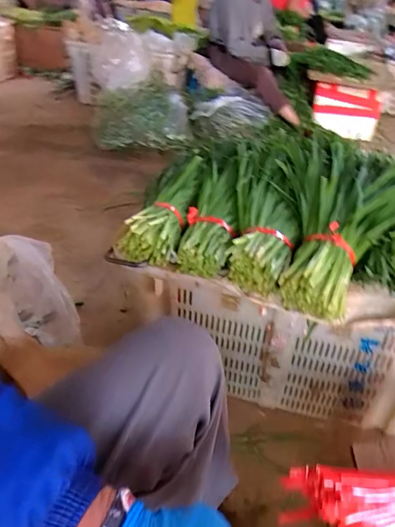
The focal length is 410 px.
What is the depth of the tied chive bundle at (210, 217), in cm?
76.5
